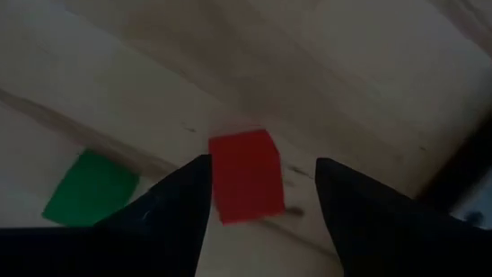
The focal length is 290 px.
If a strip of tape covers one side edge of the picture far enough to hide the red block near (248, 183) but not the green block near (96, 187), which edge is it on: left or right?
right
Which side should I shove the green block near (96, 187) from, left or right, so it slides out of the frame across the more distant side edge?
left
